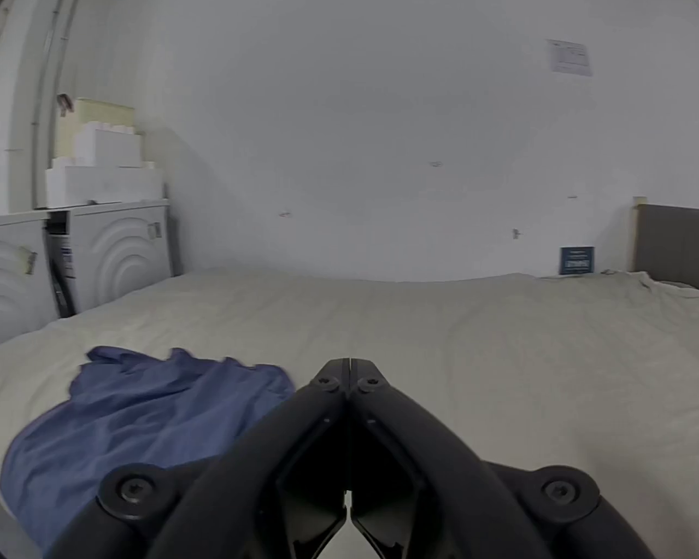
Q: Checking: how far is the spot at column 459, row 345 from my camera right now in centimetres? Number only.
A: 66.1
Q: Checking: how far is the spot at column 544, row 173 from my camera right now in centimetres? Number only.
A: 105.9
Q: Checking: how far is the spot at column 272, row 318 from my camera right now in centimetres? Number only.
A: 84.5
Q: Checking: how far is the spot at column 321, row 388 from my camera right now in centimetres? Number only.
A: 9.4
Q: Checking: how far is the spot at column 509, row 235 from my camera right now in centimetres? Number only.
A: 115.7
Q: Checking: how far is the spot at column 377, row 104 from my camera right now in centimetres? Number only.
A: 111.3
Q: How far is the spot at column 153, row 414 from where the picture was taken in centimetres? Number only.
A: 41.3
